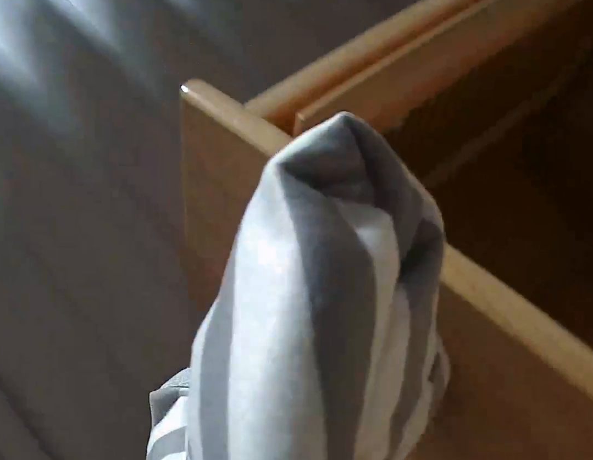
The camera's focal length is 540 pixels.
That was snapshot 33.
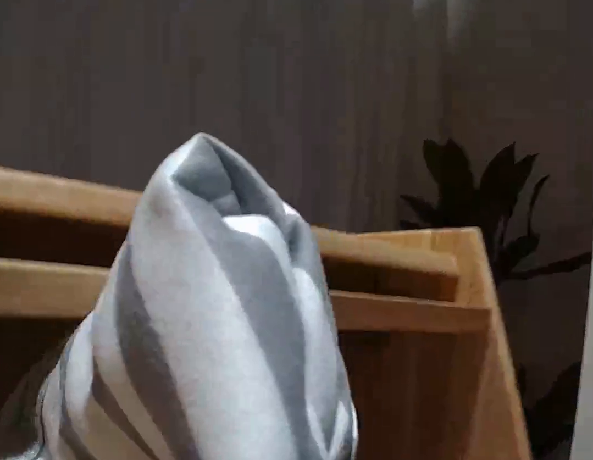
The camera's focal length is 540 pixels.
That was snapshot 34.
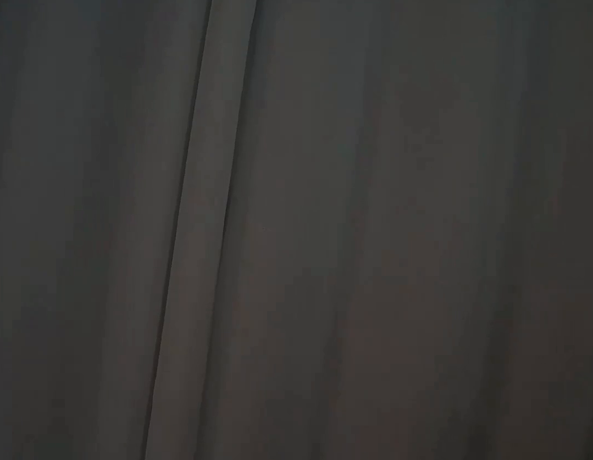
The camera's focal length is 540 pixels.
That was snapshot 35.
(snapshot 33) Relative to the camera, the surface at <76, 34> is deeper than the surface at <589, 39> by 91.6 centimetres.
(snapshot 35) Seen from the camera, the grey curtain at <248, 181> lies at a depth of 79.2 centimetres.
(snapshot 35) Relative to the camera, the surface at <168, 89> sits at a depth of 76.3 centimetres.
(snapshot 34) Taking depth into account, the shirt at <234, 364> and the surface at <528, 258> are 158.4 centimetres apart.
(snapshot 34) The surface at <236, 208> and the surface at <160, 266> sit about 2.2 centimetres from each other.
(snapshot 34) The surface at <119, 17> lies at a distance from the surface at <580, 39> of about 128.2 centimetres.
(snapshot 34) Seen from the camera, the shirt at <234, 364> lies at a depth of 9.1 centimetres.
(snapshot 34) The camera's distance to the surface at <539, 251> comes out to 153.0 centimetres.
